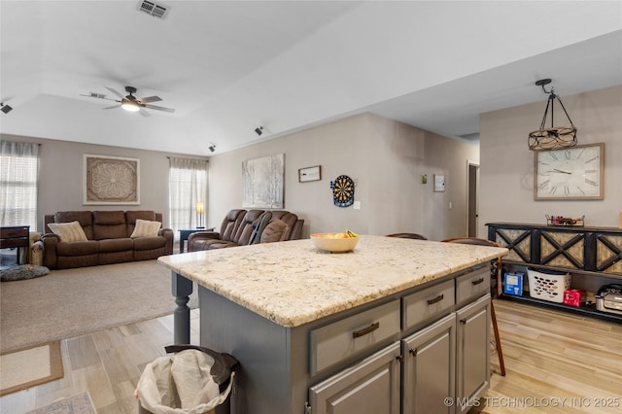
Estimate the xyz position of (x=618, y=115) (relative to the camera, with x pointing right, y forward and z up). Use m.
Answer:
(3.39, 3.38, 1.01)

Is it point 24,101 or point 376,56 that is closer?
point 376,56

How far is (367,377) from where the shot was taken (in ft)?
3.62

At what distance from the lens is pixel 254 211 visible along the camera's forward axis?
5.89 meters

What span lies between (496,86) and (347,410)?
3.62 meters

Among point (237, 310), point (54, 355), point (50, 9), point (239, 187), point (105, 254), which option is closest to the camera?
point (237, 310)

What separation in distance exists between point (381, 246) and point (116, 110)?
6302 mm

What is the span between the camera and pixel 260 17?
3.08 meters

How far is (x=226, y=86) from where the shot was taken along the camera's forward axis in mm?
4949

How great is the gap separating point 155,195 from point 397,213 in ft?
19.4

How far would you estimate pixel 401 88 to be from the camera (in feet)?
11.6

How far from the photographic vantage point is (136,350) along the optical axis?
99.5 inches

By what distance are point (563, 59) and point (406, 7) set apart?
1469 millimetres

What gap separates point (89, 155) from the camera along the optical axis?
670 centimetres

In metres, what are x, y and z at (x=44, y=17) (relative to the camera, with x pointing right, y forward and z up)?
(-2.65, 3.04, 1.89)

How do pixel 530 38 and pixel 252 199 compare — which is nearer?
pixel 530 38

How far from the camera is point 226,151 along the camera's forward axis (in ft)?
24.8

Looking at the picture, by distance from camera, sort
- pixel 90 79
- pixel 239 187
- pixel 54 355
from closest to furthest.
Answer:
1. pixel 54 355
2. pixel 90 79
3. pixel 239 187

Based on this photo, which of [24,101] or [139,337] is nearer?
[139,337]

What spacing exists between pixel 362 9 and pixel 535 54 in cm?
157

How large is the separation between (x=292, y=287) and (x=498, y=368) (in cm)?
208

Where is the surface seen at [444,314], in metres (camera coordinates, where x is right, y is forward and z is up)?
(0.66, 1.50, -0.53)

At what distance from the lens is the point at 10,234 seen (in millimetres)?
5246
